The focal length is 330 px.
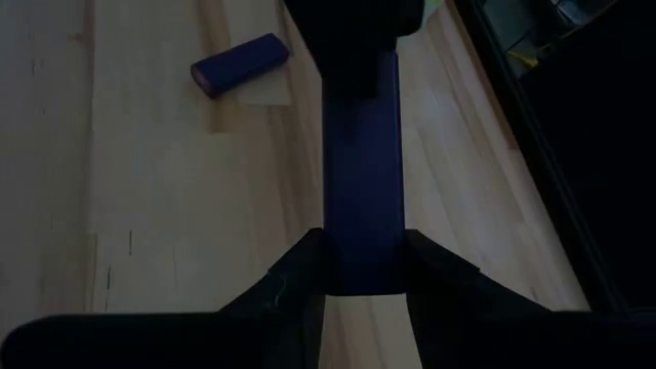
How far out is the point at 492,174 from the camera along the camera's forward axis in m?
0.324

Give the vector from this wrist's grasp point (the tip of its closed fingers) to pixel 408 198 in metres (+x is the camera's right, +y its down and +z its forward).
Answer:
(0.054, -0.009, 0.165)

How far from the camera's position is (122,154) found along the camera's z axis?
205mm

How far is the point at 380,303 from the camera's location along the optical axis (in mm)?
230

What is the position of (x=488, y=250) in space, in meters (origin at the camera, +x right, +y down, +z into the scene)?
(0.137, 0.055, 0.285)

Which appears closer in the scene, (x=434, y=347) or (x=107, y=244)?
(x=434, y=347)

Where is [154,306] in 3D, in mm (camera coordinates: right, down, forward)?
(-96, 66, 180)

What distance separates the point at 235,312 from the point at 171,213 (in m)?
0.167

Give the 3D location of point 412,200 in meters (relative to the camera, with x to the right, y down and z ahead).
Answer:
(0.068, 0.011, 0.275)

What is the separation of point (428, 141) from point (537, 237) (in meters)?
0.139

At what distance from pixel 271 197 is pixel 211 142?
0.056 m

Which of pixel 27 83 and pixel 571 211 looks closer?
pixel 27 83

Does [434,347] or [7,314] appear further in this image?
[7,314]

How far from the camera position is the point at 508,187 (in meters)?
0.326

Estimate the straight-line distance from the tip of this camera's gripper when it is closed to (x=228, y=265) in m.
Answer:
0.122

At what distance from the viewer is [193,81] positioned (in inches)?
9.56

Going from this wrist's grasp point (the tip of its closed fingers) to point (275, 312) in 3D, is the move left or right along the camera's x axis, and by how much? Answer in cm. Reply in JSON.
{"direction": "left", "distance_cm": 2.0}

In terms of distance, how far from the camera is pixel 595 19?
120.9cm

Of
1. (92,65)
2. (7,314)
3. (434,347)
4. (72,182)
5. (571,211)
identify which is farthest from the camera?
(571,211)

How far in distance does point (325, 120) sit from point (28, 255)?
17.7cm

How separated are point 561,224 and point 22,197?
1.386ft

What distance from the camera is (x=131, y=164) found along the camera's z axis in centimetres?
20.5

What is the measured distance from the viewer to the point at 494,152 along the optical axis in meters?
0.338

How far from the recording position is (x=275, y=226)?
223 mm

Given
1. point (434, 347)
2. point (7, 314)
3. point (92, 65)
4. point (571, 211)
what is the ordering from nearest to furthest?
1. point (434, 347)
2. point (7, 314)
3. point (92, 65)
4. point (571, 211)

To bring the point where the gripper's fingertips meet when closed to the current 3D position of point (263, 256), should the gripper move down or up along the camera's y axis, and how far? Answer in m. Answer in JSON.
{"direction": "down", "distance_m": 0.026}

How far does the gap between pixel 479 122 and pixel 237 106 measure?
0.247m
